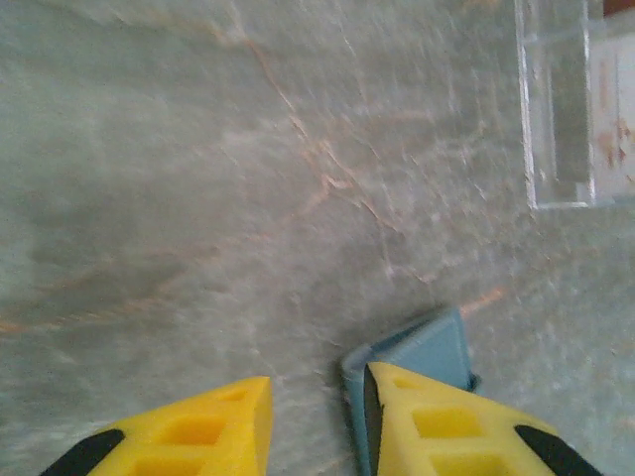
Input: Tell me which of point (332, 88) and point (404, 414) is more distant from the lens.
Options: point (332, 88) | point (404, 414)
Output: point (332, 88)
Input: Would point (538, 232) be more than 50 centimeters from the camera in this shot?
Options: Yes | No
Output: No
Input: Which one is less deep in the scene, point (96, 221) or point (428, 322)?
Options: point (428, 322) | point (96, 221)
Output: point (96, 221)
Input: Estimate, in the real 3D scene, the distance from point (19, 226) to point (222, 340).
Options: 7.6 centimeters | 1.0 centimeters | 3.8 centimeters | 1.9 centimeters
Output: 7.6 centimeters
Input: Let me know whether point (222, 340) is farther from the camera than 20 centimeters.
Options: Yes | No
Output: No
